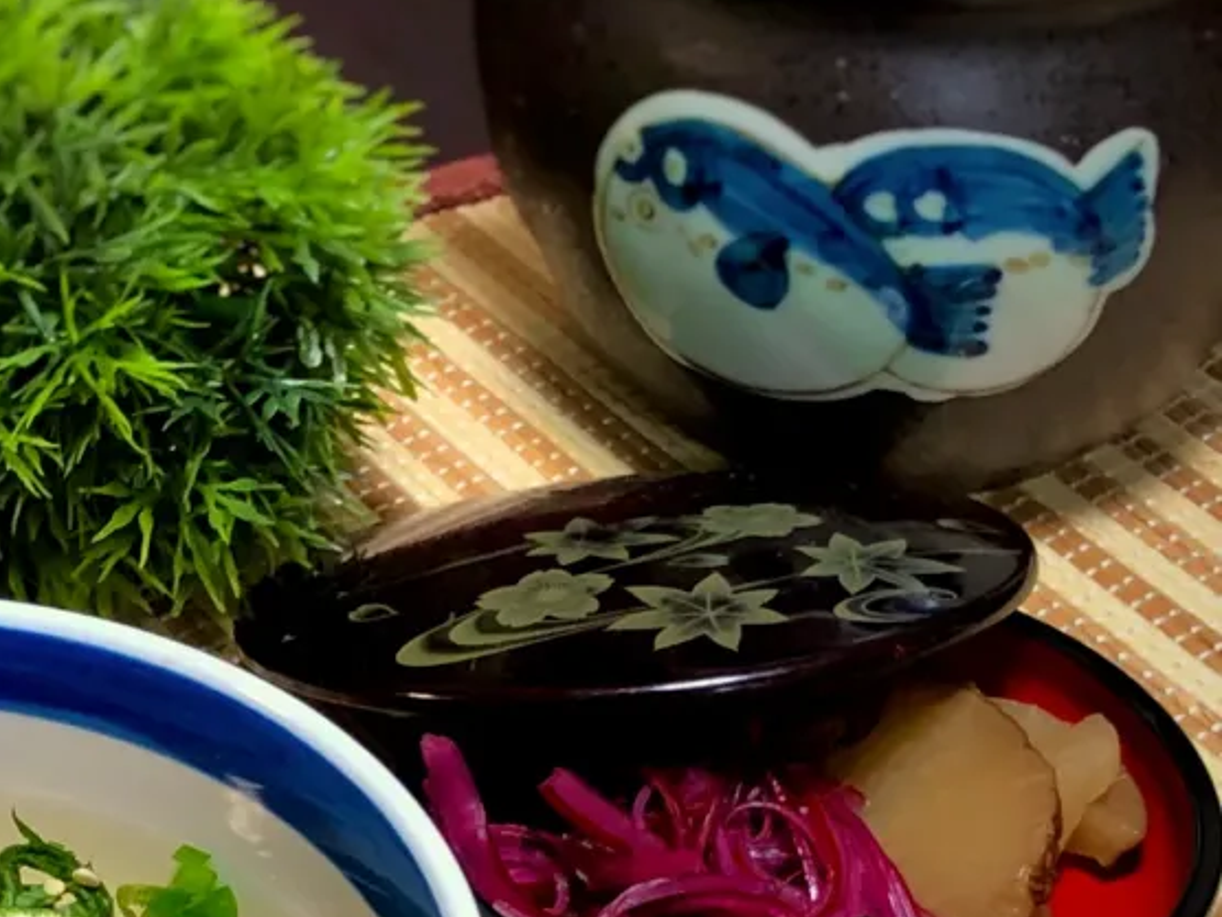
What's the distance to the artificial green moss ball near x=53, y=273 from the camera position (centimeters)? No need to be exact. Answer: Around 41 cm.
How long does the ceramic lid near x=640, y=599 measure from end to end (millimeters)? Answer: Around 94 mm.
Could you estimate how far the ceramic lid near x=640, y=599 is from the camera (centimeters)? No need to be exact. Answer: Around 39 cm.
